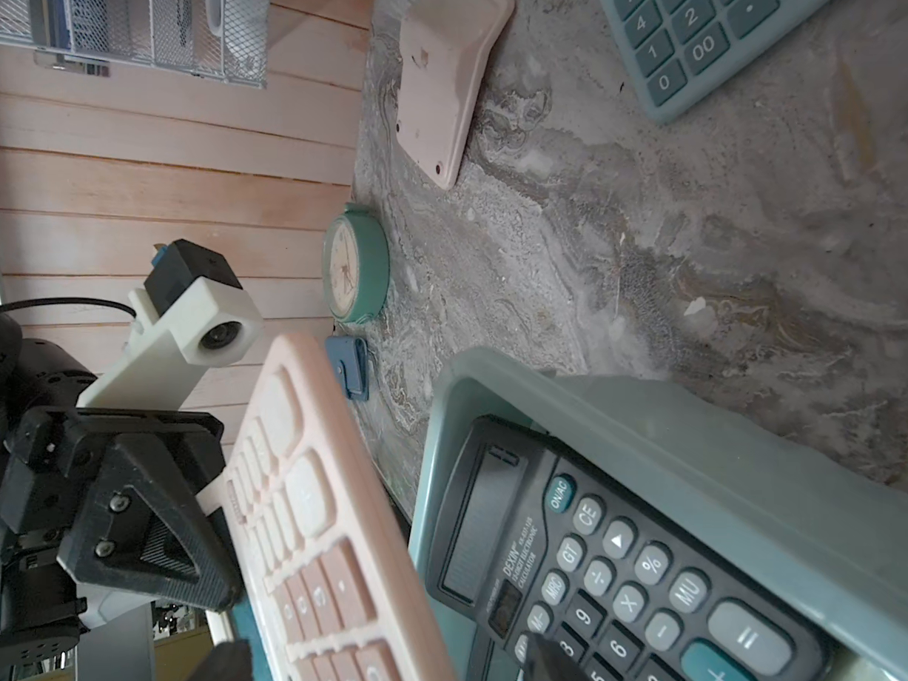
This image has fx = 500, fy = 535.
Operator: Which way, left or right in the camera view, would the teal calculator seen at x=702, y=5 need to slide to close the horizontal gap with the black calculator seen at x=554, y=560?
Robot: left
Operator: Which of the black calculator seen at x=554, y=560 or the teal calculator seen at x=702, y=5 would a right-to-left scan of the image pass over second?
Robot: the black calculator
